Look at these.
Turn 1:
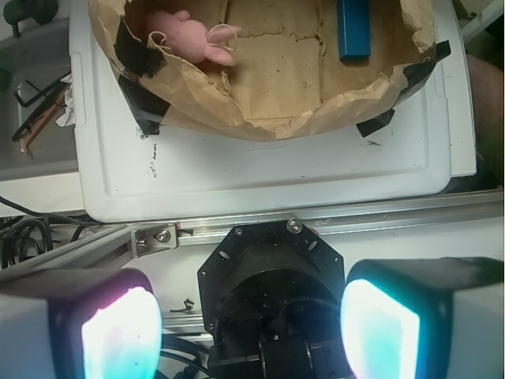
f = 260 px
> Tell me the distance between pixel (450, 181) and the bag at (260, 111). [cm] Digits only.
24.0
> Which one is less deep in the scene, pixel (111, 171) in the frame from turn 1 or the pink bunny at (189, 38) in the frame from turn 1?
pink bunny at (189, 38) in the frame from turn 1
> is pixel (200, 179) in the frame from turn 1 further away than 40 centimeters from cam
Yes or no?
No
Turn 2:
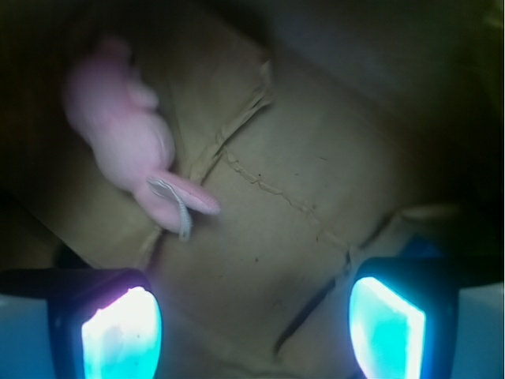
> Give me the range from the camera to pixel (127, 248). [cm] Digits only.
14.6
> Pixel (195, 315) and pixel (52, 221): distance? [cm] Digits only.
10.0
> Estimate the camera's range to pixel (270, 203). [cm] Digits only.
15.1
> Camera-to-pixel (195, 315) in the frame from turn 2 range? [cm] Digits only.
15.0
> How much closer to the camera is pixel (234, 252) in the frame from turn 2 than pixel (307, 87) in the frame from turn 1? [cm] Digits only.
13.5
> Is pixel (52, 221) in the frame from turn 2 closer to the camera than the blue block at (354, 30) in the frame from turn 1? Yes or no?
Yes
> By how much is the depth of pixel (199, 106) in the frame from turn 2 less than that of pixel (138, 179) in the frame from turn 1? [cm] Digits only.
16.0
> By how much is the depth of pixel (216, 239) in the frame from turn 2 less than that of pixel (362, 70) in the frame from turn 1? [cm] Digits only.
12.6
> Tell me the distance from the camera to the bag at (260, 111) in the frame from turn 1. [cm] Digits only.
28.6
